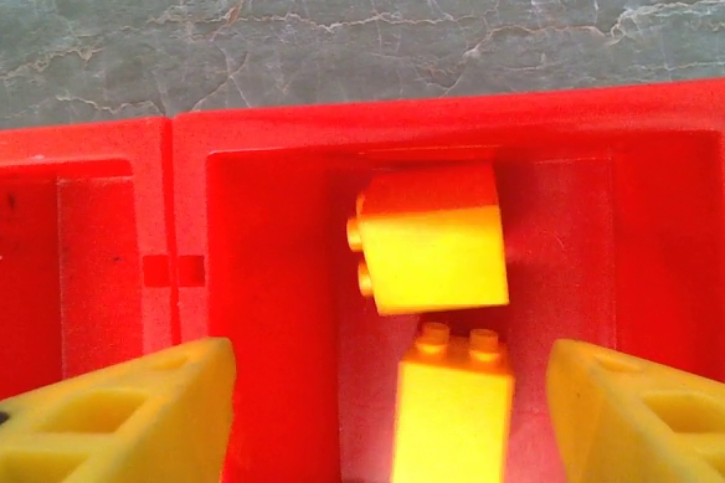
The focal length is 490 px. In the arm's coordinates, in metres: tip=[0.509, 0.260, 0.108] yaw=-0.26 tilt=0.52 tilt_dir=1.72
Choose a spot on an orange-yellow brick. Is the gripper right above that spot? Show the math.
Orange-yellow brick: at (454, 380)
Going straight down, the gripper lands at: (425, 316)
Error right in the picture ≈ 0.007 m
Error up in the picture ≈ -0.020 m
Picture right, in the arm's axes = (cos(yaw), sin(yaw)) = (cos(-0.26), sin(-0.26)) = (0.966, -0.257)
Picture up, in the arm's axes = (-sin(yaw), cos(yaw)) = (0.257, 0.966)
Move = error right × picture right + error up × picture up = 0.007 × (0.966, -0.257) + (-0.020) × (0.257, 0.966) = (0.002, -0.021) m
Target = tip + move = (0.509, 0.260) + (0.002, -0.021) = (0.511, 0.239) m
Distance to move = √(0.002² + (-0.021)²) = 0.021 m
Lined up (within 0.02 m)? 0.021 ≥ 0.02, so no
